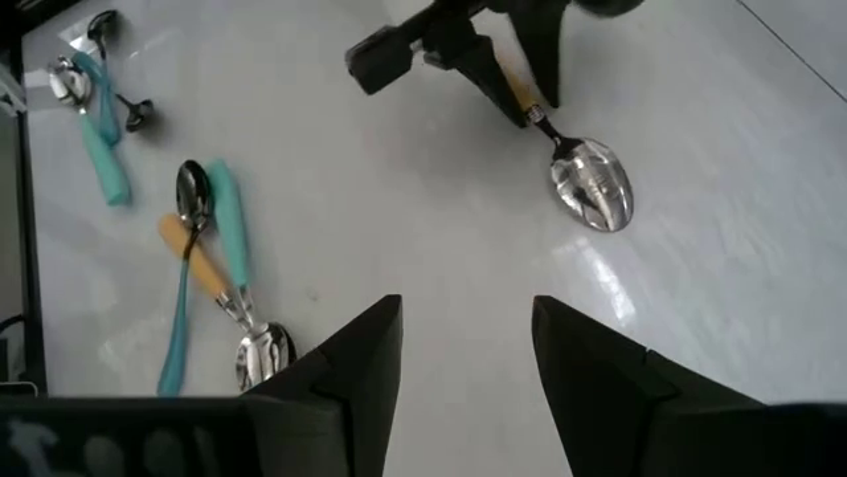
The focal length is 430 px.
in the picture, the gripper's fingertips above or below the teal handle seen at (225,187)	below
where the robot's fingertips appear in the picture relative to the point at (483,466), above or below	above
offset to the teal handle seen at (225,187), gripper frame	166 millimetres left; 21 millimetres down; 225 millimetres forward
